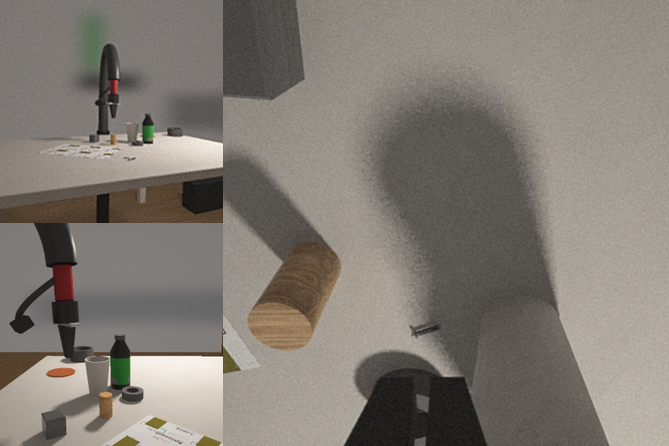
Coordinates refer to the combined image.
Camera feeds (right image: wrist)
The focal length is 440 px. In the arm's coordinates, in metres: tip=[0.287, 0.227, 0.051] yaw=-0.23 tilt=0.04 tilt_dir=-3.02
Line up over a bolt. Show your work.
Bolt: at (425, 331)
Where the gripper would land: (451, 178)
Gap right in the image ~ -0.017 m
Gap up in the image ~ -0.097 m
Image right, in the arm's axes = (cos(yaw), sin(yaw)) = (cos(-0.23), sin(-0.23)) = (0.974, -0.228)
Image up, in the arm's axes = (-sin(yaw), cos(yaw)) = (0.228, 0.974)
Move = gap right * image right + gap up * image up = -0.017 * (0.974, -0.228) + (-0.097) * (0.228, 0.974) = (-0.039, -0.091) m
Target = tip + move = (0.287, 0.227) + (-0.039, -0.091) = (0.248, 0.136) m
Length of the move = sqrt((-0.039)**2 + (-0.091)**2) = 0.099 m
Lined up before moving (within 0.02 m)? 0.099 >= 0.02, so no
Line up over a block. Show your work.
Block: at (230, 47)
Where the gripper would land: (451, 178)
Gap right in the image ~ -0.072 m
Gap up in the image ~ 0.065 m
Image right, in the arm's axes = (cos(yaw), sin(yaw)) = (cos(-0.23), sin(-0.23)) = (0.974, -0.228)
Image up, in the arm's axes = (-sin(yaw), cos(yaw)) = (0.228, 0.974)
Move = gap right * image right + gap up * image up = -0.072 * (0.974, -0.228) + 0.065 * (0.228, 0.974) = (-0.055, 0.080) m
Target = tip + move = (0.287, 0.227) + (-0.055, 0.080) = (0.232, 0.307) m
Length of the move = sqrt((-0.055)**2 + 0.080**2) = 0.097 m
Lined up before moving (within 0.02 m)? 0.097 >= 0.02, so no
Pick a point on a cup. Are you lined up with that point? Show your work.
Cup: at (531, 380)
Where the gripper would land: (451, 178)
Gap right in the image ~ 0.036 m
Gap up in the image ~ -0.065 m
Image right, in the arm's axes = (cos(yaw), sin(yaw)) = (cos(-0.23), sin(-0.23)) = (0.974, -0.228)
Image up, in the arm's axes = (-sin(yaw), cos(yaw)) = (0.228, 0.974)
Move = gap right * image right + gap up * image up = 0.036 * (0.974, -0.228) + (-0.065) * (0.228, 0.974) = (0.020, -0.072) m
Target = tip + move = (0.287, 0.227) + (0.020, -0.072) = (0.307, 0.155) m
Length of the move = sqrt(0.020**2 + (-0.072)**2) = 0.075 m
Lined up (within 0.02 m)? 0.075 >= 0.02, so no
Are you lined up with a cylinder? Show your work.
Cylinder: at (296, 297)
Where the gripper would land: (451, 178)
Gap right in the image ~ -0.068 m
Gap up in the image ~ -0.039 m
Image right, in the arm's axes = (cos(yaw), sin(yaw)) = (cos(-0.23), sin(-0.23)) = (0.974, -0.228)
Image up, in the arm's axes = (-sin(yaw), cos(yaw)) = (0.228, 0.974)
Move = gap right * image right + gap up * image up = -0.068 * (0.974, -0.228) + (-0.039) * (0.228, 0.974) = (-0.075, -0.022) m
Target = tip + move = (0.287, 0.227) + (-0.075, -0.022) = (0.212, 0.205) m
Length of the move = sqrt((-0.075)**2 + (-0.022)**2) = 0.078 m
Lined up (within 0.02 m)? 0.078 >= 0.02, so no
